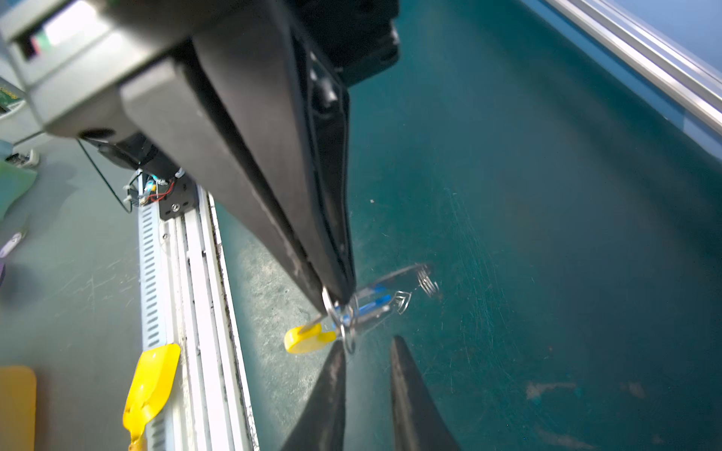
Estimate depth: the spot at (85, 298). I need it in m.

0.429m.

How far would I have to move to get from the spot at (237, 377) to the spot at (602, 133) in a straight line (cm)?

63.8cm.

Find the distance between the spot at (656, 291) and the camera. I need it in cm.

30.7cm.

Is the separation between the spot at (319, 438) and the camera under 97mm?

Yes.

